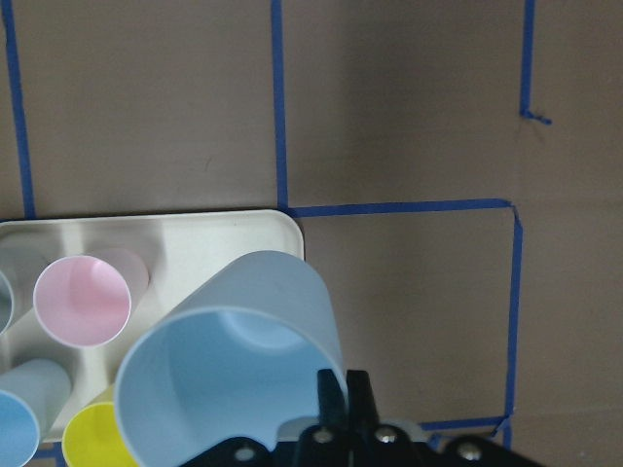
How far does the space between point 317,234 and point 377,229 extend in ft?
0.197

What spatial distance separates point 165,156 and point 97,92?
3.24 inches

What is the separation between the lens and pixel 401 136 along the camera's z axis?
1.442 ft

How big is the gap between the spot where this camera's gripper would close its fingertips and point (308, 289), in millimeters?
44

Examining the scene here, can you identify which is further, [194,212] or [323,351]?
[194,212]

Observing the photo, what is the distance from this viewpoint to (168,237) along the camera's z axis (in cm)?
43.8

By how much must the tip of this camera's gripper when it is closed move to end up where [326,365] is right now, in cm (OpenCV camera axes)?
(-0.7, 0.2, 4.4)

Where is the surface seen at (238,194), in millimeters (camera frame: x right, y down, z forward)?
(-73, -40, 438)

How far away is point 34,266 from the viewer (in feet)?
1.374

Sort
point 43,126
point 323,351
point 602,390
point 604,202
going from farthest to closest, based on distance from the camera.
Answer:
point 602,390 > point 604,202 > point 43,126 > point 323,351

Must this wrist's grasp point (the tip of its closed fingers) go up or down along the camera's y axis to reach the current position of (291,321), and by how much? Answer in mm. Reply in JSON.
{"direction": "up", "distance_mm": 30}

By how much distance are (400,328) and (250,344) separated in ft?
0.924

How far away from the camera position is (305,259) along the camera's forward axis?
17.83 inches

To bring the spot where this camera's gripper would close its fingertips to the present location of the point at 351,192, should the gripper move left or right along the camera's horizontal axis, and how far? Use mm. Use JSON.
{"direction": "right", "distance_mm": 25}

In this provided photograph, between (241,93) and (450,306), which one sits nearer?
(241,93)

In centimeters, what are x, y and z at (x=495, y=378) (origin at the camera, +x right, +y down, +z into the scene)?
(19.7, 15.5, 48.8)

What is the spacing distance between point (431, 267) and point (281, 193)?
0.170m

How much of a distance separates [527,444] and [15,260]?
1.830 feet

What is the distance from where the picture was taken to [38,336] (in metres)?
0.442

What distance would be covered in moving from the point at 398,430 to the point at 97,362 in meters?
0.418

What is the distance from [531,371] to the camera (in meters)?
0.489

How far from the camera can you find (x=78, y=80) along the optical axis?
41.2 cm

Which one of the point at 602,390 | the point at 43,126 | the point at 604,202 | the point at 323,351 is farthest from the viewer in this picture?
the point at 602,390

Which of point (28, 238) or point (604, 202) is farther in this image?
point (604, 202)

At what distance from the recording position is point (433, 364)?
480 mm

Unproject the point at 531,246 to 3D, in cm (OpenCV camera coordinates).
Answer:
(22.4, 1.2, 46.6)

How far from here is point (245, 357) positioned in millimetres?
215
